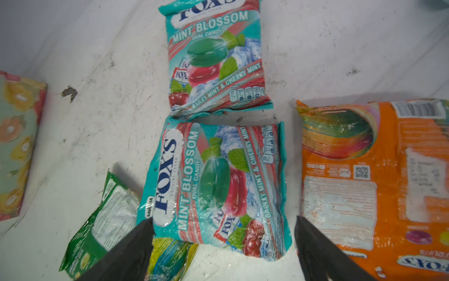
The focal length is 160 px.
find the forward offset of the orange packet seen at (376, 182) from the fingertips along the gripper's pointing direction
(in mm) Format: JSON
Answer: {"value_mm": 45}
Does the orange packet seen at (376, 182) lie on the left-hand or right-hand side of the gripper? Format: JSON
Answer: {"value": "right"}
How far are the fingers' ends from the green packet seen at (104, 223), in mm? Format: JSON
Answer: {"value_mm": 177}
